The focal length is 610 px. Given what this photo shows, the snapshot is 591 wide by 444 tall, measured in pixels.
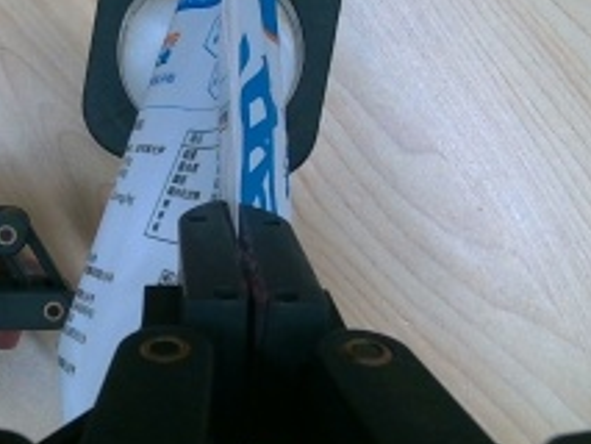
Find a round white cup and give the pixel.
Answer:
(148, 45)

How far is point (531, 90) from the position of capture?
28.6 centimetres

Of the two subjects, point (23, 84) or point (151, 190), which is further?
point (23, 84)

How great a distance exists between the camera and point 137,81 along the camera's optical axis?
180 millimetres

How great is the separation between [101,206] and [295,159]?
11.0 cm

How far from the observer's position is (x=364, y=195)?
277 millimetres

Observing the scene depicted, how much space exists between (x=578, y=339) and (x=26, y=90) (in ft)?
0.886

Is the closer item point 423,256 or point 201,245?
point 201,245

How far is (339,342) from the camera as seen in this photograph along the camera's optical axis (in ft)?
0.257

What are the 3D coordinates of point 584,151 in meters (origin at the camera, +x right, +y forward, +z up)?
(0.123, 0.292, 0.031)

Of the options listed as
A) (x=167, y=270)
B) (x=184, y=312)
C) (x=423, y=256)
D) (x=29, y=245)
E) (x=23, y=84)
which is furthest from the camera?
(x=423, y=256)

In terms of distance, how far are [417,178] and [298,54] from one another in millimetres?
110

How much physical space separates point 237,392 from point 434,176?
0.703 ft

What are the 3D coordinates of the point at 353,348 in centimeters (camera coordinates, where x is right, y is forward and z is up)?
(0.7, 7.8, -1.6)

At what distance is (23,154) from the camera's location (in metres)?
0.251

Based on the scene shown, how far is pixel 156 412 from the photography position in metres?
0.061

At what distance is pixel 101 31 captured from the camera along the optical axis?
0.580 ft

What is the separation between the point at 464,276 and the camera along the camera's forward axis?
0.286m

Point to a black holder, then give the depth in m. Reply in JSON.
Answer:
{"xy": [106, 54], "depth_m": 0.178}
